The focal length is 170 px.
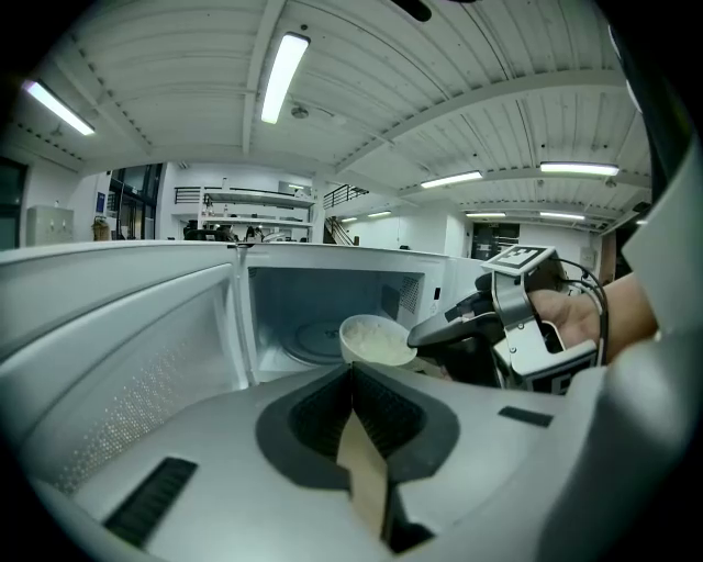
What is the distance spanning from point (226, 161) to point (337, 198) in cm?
327.8

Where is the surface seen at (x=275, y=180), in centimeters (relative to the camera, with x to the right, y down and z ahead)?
(-212.3, -282.1, 401.9)

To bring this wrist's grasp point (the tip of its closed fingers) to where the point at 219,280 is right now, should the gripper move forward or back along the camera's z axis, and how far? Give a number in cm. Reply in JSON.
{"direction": "forward", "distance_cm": 3.7}

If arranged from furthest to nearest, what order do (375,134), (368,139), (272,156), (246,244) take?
(272,156), (368,139), (375,134), (246,244)

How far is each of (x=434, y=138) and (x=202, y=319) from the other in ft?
10.77

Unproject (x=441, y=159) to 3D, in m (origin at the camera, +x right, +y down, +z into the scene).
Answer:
(1.727, -2.329, 2.541)

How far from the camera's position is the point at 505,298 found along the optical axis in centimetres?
11.7

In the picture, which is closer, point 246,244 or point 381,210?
point 246,244

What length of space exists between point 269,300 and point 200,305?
287 millimetres

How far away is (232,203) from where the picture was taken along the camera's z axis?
2329 mm

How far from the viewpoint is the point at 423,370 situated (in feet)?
1.01

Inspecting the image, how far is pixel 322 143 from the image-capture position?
239.4 centimetres

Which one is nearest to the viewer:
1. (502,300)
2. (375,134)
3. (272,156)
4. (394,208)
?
(502,300)

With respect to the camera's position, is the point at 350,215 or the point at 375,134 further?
the point at 350,215

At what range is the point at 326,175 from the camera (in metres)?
3.19

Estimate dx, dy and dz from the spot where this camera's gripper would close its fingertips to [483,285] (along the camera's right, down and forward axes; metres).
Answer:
(0.137, -0.048, 0.043)

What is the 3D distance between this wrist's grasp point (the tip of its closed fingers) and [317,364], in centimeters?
20.9

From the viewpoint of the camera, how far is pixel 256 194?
2221mm

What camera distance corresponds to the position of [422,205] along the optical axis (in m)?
4.73

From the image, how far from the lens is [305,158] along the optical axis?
2.87 m

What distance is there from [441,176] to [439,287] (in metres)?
4.21

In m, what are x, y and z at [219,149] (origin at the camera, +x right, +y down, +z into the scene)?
(-2.349, -2.345, 2.023)

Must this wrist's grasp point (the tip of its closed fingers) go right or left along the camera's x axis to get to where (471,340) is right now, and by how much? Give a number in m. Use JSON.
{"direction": "right", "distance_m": 0.113}

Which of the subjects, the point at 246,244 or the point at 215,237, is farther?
the point at 215,237

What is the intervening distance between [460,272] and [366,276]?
28.0 cm

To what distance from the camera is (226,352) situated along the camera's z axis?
0.17 meters

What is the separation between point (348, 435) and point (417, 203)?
5744 mm
